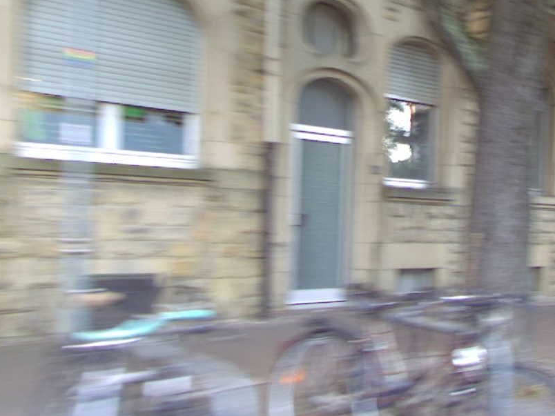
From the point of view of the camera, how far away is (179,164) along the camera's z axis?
782 cm

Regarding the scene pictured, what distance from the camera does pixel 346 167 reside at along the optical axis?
9223 millimetres

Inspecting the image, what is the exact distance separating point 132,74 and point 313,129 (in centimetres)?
250

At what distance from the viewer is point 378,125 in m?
9.23

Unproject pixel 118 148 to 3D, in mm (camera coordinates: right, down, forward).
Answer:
(-1693, -610, 7419)

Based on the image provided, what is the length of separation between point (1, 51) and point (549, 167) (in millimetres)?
8446

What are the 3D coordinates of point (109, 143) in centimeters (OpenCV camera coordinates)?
(-178, -66, 738)

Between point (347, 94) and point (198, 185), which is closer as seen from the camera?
point (198, 185)

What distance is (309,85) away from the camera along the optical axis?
886 cm

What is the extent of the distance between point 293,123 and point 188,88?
54.3 inches

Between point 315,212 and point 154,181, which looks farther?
point 315,212

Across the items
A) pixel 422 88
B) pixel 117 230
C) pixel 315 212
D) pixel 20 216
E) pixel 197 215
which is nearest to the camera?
pixel 20 216

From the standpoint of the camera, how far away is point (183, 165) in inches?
292

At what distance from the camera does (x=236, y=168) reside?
7921 millimetres

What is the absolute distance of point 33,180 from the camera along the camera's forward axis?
6.63 m

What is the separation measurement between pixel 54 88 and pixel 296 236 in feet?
11.2

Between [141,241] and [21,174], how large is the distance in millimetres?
1383

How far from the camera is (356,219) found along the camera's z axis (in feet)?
30.5

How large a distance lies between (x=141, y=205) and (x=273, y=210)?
1674 mm

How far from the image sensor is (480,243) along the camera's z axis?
555cm

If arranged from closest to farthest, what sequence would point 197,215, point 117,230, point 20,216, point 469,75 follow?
point 469,75 < point 20,216 < point 117,230 < point 197,215

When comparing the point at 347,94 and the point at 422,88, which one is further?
the point at 422,88

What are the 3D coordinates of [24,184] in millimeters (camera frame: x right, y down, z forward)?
(-2381, -209, 6577)
